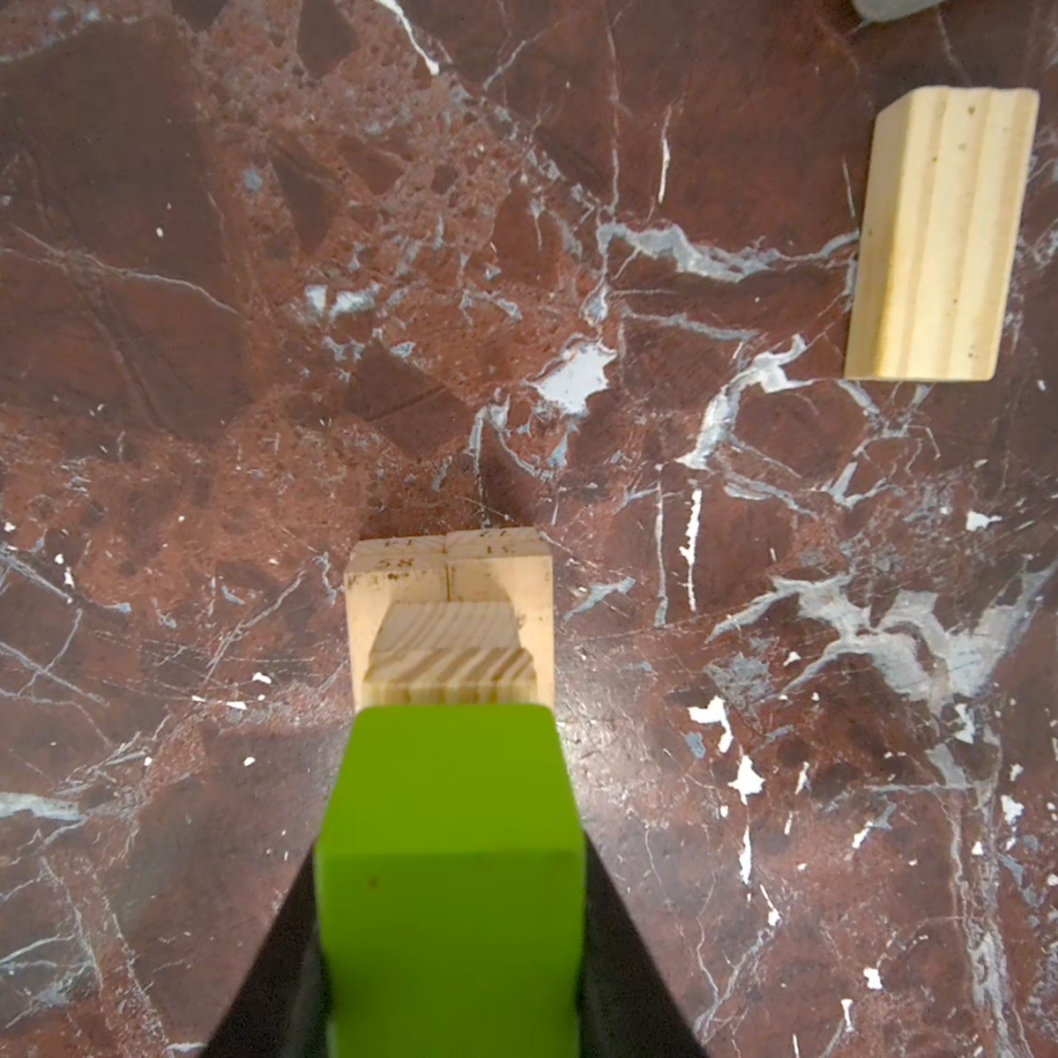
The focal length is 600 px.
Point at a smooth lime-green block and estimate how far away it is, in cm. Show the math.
Position in the image: (448, 846)
Edges: (316, 881), (584, 881)
Apparent size = 584 − 316 = 268 px
Actual size ≈ 2.9 cm
Depth = focal length × actual size ÷ apparent size = 600 × 2.9 ÷ 268 = 6.5 cm
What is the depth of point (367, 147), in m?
0.150
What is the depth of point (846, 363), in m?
0.158
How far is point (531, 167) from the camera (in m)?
0.150
